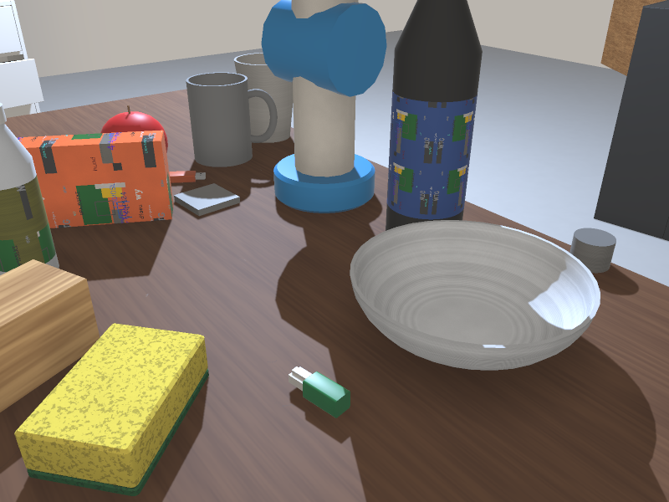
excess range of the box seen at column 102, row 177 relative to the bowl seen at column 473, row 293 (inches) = 4
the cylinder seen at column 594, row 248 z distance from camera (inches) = 21
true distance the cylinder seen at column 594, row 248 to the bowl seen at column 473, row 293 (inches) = 5
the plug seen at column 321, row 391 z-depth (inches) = 15
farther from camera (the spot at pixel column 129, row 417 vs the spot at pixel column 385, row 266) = spot at pixel column 385, row 266
